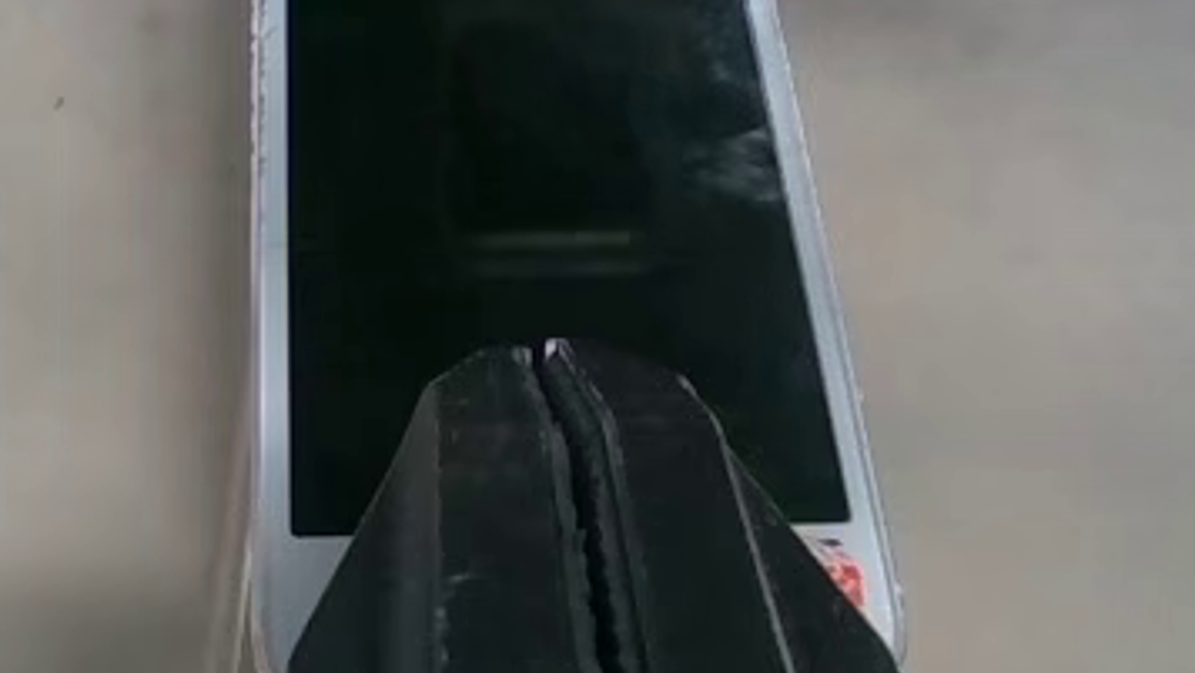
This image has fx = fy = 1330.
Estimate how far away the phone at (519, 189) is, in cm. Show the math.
Real size ≈ 5.3 cm
Edges: (255, 208), (809, 169)
Size in the image = sqrt((809 - 255)^2 + (208 - 169)^2) = 555 px
Distance = focal length * real size / size in the image = 1330 * 5.3 / 555 = 12.7 cm
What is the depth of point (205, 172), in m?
0.151
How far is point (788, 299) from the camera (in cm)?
12.0
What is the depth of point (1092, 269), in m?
0.151
